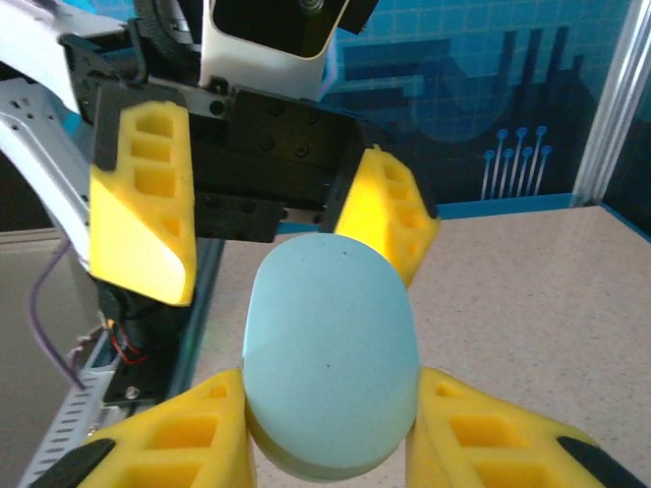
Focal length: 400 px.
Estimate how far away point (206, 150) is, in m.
0.161
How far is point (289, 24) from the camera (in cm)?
13.4
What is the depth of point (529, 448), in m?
0.059
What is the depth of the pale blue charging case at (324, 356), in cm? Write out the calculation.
Physical size ≈ 3.9 cm
Edge pixels: (242, 356), (418, 356)
Apparent size = 418 - 242 = 176 px
Depth = focal length * physical size / apparent size = 400 * 3.9 / 176 = 8.9 cm
